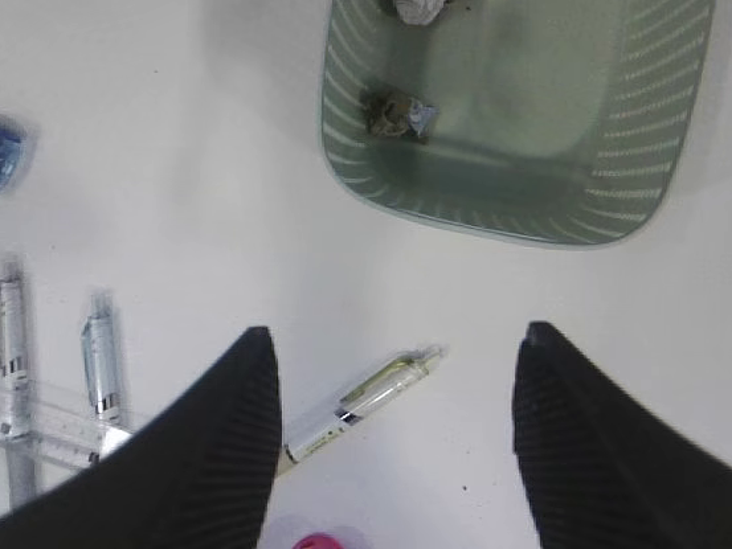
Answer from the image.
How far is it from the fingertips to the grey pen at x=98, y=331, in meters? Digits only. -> 0.282
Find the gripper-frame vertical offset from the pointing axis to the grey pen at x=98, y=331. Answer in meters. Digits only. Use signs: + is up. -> -0.132
